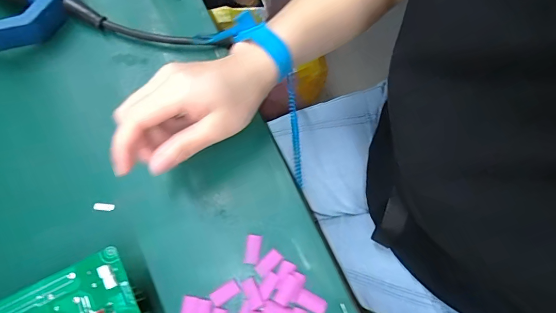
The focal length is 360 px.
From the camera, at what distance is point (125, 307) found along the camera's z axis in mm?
266

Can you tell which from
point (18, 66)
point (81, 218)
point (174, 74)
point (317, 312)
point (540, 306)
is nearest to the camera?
point (540, 306)

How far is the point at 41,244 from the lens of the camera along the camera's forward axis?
13.10 inches

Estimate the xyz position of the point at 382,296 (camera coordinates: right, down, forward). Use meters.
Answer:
(0.139, 0.187, 0.480)

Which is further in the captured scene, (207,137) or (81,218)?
(81,218)

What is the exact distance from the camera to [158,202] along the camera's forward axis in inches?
13.36

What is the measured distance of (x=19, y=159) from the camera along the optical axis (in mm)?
352

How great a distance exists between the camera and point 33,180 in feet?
1.148

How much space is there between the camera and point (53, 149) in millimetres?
355

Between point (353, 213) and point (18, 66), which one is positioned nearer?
point (18, 66)

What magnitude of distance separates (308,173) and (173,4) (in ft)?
0.896

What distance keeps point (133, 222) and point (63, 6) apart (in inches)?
9.41

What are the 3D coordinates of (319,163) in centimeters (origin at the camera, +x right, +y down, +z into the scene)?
(5.9, 1.0, 51.2)

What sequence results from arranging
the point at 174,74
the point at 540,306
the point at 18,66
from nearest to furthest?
the point at 540,306 → the point at 174,74 → the point at 18,66

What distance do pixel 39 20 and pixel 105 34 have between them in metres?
0.059

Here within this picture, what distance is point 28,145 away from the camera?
1.162 feet

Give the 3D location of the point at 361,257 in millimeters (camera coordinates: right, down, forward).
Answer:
(114, 137, 488)

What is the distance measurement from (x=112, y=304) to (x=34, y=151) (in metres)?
0.186

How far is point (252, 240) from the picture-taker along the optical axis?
32.6cm

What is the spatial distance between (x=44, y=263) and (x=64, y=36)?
232 millimetres

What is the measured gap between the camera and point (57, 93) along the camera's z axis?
0.363 meters

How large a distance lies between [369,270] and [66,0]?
1.554 ft
